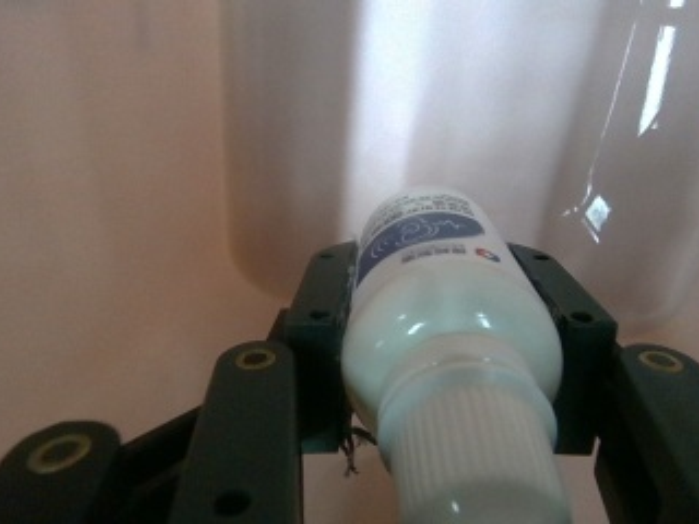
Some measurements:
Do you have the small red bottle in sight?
No
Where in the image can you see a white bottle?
(444, 328)
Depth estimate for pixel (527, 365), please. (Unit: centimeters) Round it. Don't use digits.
Seven centimetres
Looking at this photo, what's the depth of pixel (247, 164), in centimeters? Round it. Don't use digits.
Fourteen centimetres
